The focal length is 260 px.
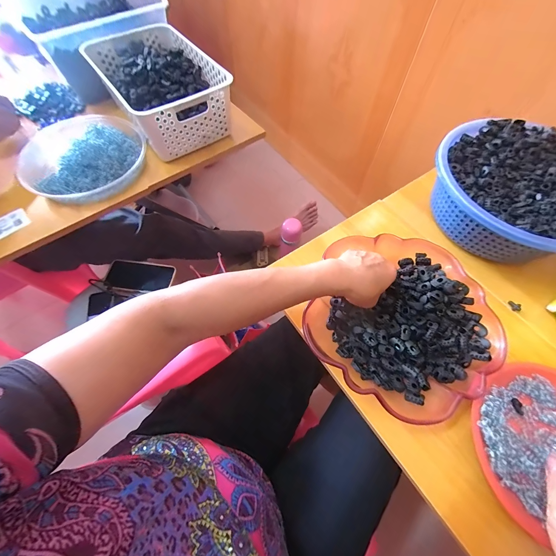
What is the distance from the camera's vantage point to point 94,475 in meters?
0.188

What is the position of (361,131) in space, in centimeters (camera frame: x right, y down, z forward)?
(27.3, -48.1, 84.2)

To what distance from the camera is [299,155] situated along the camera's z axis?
46.21 inches

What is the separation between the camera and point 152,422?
40.9 cm

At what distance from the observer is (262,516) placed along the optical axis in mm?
299

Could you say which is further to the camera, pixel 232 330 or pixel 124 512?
pixel 232 330

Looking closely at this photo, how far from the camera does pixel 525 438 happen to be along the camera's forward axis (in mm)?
318

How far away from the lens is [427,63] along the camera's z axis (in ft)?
1.900

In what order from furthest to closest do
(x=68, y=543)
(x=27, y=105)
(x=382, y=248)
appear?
(x=27, y=105) → (x=382, y=248) → (x=68, y=543)

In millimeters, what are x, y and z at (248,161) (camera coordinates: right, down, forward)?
(-144, -577, 1272)

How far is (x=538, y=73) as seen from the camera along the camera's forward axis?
18.63 inches

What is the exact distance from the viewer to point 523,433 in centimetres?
32.2

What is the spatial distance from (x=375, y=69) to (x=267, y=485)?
953 mm

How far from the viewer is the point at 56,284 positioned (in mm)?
675

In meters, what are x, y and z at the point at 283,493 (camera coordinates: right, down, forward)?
(0.008, 0.312, 0.372)

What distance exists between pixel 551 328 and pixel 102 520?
0.602 meters

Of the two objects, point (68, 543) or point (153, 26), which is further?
point (153, 26)

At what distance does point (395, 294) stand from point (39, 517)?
1.365 feet

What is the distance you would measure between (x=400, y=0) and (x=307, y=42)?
353 mm

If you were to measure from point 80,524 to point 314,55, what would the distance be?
1152 millimetres

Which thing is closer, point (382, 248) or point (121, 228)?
point (382, 248)

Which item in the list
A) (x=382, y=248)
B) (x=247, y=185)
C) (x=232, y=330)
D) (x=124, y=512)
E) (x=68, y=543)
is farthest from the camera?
(x=247, y=185)

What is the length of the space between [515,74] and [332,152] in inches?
22.93
